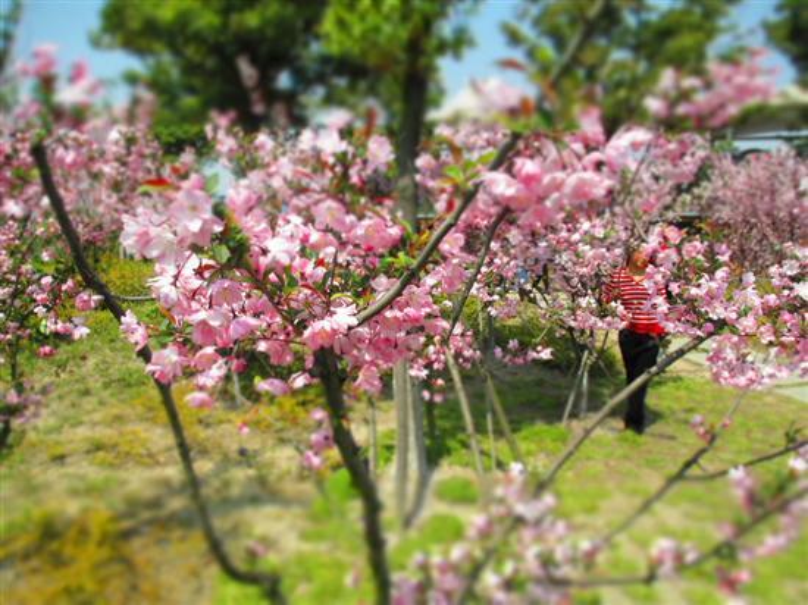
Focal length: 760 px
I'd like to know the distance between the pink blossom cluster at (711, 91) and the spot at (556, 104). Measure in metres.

roughly 0.47 m

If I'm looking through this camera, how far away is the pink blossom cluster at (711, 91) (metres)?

roughly 2.23 m

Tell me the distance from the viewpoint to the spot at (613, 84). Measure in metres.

roughly 2.21 m

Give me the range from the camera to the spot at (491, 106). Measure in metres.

roughly 2.26 m

